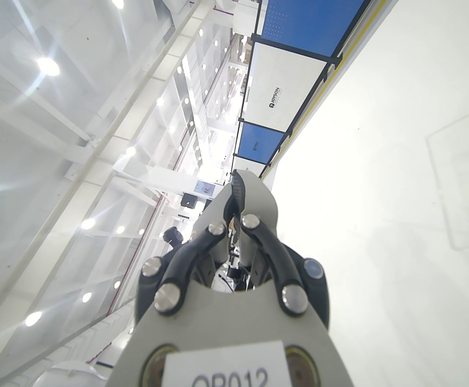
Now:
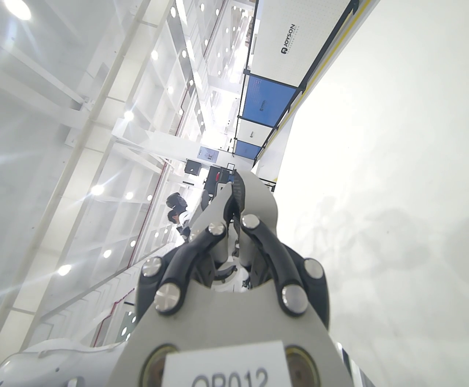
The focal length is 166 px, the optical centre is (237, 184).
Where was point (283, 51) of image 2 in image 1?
[270, 105]
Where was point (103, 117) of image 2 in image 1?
[107, 153]
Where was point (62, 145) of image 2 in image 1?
[61, 178]
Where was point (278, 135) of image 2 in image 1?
[270, 171]
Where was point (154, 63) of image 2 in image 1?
[159, 108]
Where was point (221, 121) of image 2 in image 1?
[217, 157]
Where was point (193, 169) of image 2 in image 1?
[189, 202]
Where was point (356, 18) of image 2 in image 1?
[326, 86]
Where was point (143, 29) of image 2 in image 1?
[153, 82]
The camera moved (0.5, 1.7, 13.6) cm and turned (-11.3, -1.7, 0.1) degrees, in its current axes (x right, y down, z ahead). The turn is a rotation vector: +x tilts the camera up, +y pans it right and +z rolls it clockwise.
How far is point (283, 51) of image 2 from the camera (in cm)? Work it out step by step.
Same point in image 1: (270, 105)
Lens distortion: small
Corrected for the turn = (270, 105) rotated by (11.3, 1.7, -0.1) degrees = (280, 59)
Disparity in y = 59 - 51 = 8 px, too small to triangulate
Depth by eye: about 233.2 cm
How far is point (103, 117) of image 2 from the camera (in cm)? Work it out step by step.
Same point in image 1: (107, 153)
Lens distortion: small
Corrected for the turn = (107, 153) rotated by (11.3, 1.7, -0.1) degrees = (107, 119)
Disparity in x = 107 - 103 = 4 px, too small to triangulate
Depth by eye: about 525.6 cm
